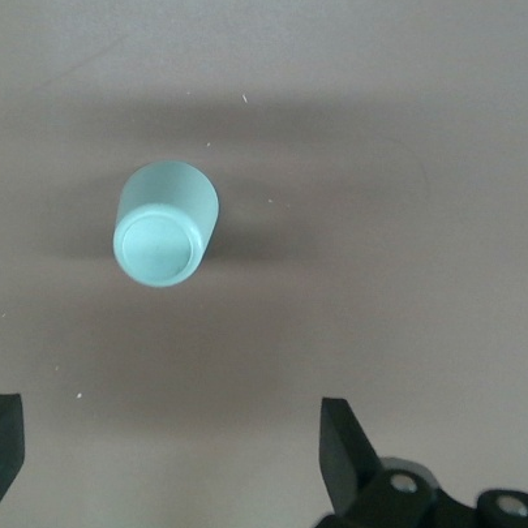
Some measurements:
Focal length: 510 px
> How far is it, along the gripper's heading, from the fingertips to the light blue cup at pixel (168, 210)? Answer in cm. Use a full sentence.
Along the gripper's pointing direction, the light blue cup at pixel (168, 210) lies ahead of the fingertips by 15.0 cm.
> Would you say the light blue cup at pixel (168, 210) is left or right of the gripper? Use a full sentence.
To center on the light blue cup at pixel (168, 210), the arm must translate left.
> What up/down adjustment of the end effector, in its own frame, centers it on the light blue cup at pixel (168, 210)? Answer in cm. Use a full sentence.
The TCP, moving up or down in the tool frame to center on the light blue cup at pixel (168, 210), needs to go 5.2 cm up.
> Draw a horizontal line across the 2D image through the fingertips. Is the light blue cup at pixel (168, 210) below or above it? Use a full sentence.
The light blue cup at pixel (168, 210) appears above the fingertips in the 2D image.
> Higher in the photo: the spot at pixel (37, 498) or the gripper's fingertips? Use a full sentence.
The gripper's fingertips are higher in the photo.
